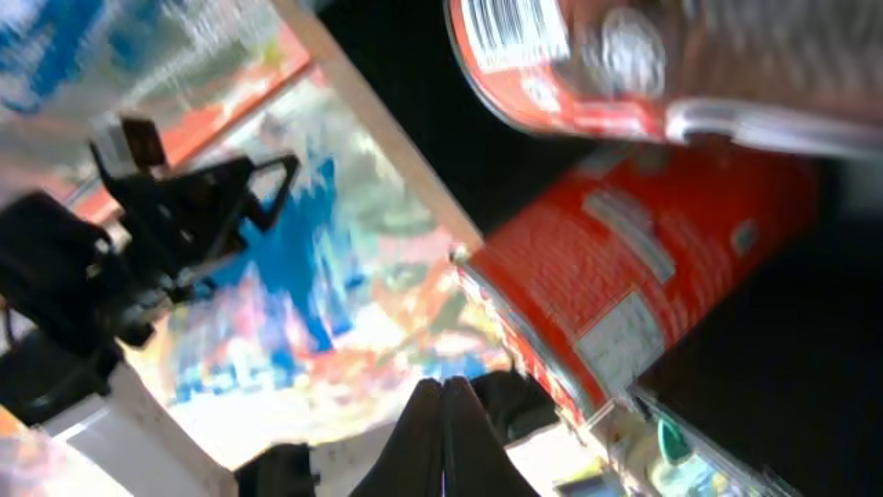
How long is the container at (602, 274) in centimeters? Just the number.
9.4

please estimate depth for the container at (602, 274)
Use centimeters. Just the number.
13.1

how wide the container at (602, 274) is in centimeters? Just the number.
6.2

